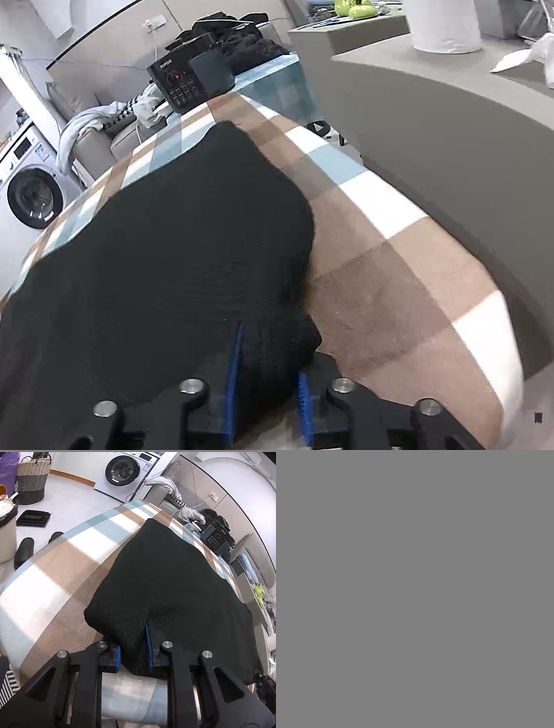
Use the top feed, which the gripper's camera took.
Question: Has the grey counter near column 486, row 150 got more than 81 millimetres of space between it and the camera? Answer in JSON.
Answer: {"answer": true}

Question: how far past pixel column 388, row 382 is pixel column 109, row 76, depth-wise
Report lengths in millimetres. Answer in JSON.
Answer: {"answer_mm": 1694}

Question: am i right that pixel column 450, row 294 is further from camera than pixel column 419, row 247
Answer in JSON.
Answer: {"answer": false}

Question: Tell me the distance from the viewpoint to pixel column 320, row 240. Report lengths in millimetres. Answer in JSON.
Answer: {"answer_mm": 186}

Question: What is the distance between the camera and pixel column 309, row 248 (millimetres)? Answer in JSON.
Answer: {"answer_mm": 178}

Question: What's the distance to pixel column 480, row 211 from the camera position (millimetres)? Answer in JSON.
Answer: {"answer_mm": 203}

